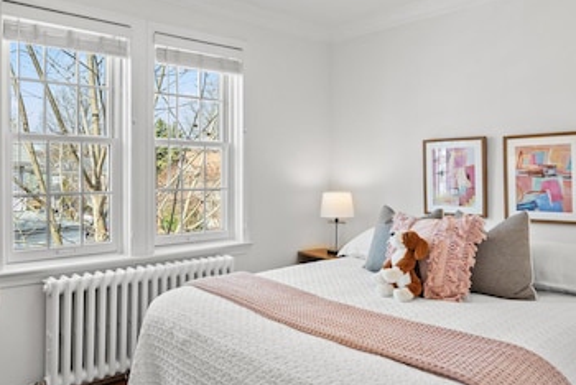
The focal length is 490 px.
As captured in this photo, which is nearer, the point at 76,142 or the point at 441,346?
the point at 441,346

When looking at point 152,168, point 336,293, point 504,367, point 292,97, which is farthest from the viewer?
point 292,97

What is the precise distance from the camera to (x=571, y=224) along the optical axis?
3.15 metres

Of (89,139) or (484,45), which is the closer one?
(89,139)

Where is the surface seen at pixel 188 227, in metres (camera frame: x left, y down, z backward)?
(0.75, 0.26, -3.56)

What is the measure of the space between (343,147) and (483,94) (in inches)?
47.9

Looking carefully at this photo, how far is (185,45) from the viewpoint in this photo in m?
3.34

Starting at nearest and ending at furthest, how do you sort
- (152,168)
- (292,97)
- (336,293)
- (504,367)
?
(504,367) → (336,293) → (152,168) → (292,97)

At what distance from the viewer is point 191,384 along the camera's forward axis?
6.69 ft

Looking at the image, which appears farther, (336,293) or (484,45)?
(484,45)

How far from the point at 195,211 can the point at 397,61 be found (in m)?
1.98

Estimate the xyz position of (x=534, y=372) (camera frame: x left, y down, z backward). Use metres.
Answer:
(-0.77, 0.57, -1.67)

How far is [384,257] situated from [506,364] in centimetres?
131

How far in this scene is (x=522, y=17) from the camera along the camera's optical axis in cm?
331

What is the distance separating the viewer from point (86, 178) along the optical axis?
300 cm

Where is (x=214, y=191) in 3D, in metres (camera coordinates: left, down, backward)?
(0.58, -0.01, -3.71)

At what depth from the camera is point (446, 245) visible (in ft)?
8.49

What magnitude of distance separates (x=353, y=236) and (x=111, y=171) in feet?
7.07

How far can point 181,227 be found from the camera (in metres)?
3.52

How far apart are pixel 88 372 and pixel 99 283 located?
521 mm

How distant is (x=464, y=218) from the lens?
2.72 m

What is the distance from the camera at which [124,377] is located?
305cm

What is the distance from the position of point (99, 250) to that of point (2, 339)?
74 cm
